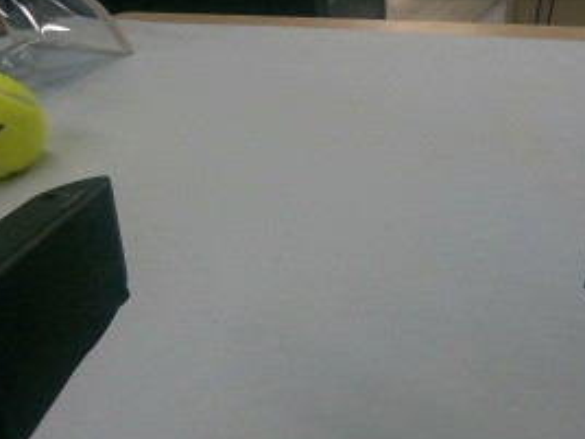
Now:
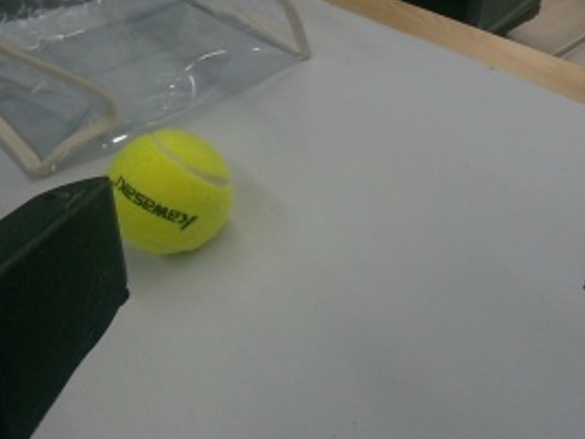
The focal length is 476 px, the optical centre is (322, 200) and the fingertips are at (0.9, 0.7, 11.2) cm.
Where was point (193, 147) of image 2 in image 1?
out of view
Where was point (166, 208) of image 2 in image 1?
out of view
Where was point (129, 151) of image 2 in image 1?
out of view
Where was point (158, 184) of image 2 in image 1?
out of view
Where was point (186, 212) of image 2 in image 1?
out of view
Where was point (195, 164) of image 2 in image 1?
out of view
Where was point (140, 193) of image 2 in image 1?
out of view
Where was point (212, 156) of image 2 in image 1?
[12, 82]
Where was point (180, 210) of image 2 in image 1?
out of view
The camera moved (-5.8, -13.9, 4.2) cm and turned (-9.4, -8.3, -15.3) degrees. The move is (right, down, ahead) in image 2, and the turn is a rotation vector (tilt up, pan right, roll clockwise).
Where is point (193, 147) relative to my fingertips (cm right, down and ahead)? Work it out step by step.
In image 1: out of view, so can't triangulate
Estimated depth ≈ 24.7 cm
Right of the camera = (x - centre x) * depth / focal length = (193 - 322) * 24.7 / 476 = -6.7 cm
Down from the camera = (y - centre y) * depth / focal length = (147 - 200) * 24.7 / 476 = -2.8 cm
From the fingertips = (right, down, depth) - fingertips = (-6.7, -2.8, 24.7) - (0.9, 0.7, 11.2) = (-7.6, -3.5, 13.5) cm
Between the fingers? no
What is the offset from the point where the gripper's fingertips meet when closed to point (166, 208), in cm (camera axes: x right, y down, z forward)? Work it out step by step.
In image 1: out of view, so can't triangulate
Estimated depth ≈ 23.0 cm
Right of the camera = (x - centre x) * depth / focal length = (166 - 322) * 23.0 / 476 = -7.5 cm
Down from the camera = (y - centre y) * depth / focal length = (208 - 200) * 23.0 / 476 = 0.4 cm
From the fingertips = (right, down, depth) - fingertips = (-7.5, 0.4, 23.0) - (0.9, 0.7, 11.2) = (-8.4, -0.3, 11.8) cm
Between the fingers? no
